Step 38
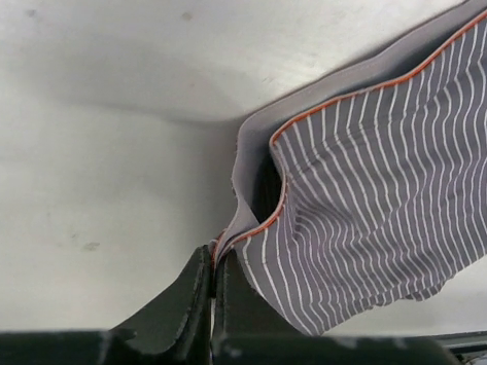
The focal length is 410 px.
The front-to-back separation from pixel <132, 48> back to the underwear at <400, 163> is 3.4 inches.
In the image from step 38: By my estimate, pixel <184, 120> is 7.1 inches from the camera.
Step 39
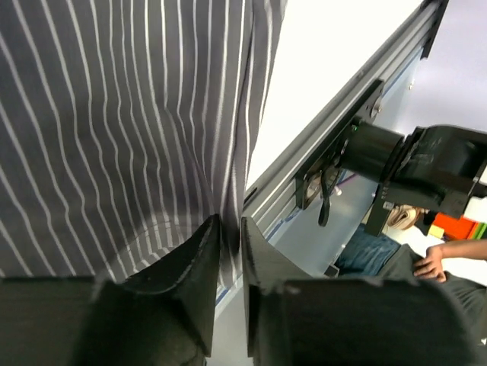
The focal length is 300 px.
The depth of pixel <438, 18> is 19.2 inches.
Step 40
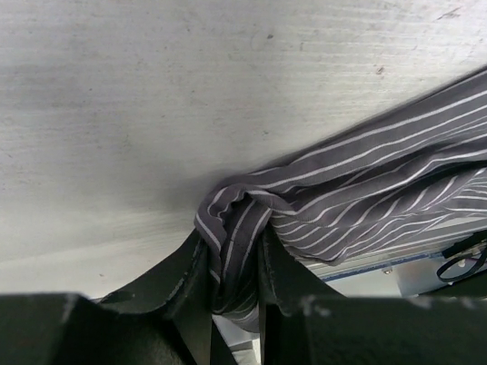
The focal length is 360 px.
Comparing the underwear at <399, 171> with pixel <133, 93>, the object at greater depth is the underwear at <399, 171>.
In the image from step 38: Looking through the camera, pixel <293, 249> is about 9.9 inches away.
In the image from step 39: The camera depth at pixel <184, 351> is 2.7 inches.
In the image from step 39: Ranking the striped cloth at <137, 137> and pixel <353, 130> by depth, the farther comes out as pixel <353, 130>.
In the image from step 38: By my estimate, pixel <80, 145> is 6.8 inches from the camera.
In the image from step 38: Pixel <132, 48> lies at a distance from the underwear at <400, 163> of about 6.4 inches.
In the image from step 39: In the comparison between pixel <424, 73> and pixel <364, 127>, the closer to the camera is pixel <364, 127>.
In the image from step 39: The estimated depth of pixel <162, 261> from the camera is 3.5 inches.
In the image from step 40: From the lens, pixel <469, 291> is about 17.9 inches away.
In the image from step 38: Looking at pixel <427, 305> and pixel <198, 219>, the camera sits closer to pixel <198, 219>.
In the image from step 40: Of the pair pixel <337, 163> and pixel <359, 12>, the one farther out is pixel <337, 163>.
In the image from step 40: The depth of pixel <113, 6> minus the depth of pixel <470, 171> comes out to -3.7 inches.
